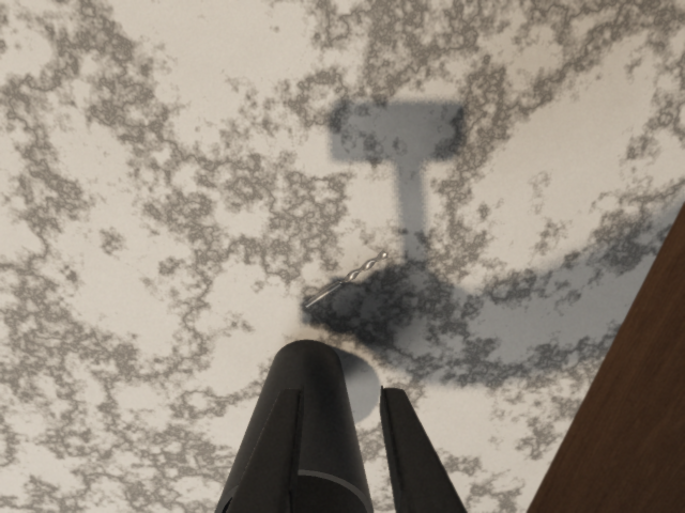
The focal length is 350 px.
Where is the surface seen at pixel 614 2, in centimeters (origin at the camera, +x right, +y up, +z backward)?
(13.7, 12.8, -17.6)

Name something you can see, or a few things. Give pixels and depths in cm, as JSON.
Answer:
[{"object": "cup", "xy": [320, 433], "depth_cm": 16.3}]

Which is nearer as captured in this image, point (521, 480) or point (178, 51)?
point (178, 51)

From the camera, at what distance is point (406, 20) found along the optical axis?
0.175m

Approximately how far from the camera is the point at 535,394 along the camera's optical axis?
0.271m

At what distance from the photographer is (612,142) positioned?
202mm

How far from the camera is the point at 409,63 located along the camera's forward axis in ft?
0.596

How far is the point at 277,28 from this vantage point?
17.3 cm

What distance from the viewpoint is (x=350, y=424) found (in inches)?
7.31

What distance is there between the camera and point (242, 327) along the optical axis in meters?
0.237

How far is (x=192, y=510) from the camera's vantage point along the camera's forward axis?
303 millimetres

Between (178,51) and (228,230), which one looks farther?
(228,230)

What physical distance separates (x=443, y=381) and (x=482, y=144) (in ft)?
0.556

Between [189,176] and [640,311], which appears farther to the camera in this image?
[640,311]

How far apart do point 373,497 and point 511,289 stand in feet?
0.728

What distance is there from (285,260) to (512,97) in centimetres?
15.9

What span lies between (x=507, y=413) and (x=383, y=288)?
0.154 m

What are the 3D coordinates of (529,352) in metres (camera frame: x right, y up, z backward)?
(0.137, -0.070, -0.255)
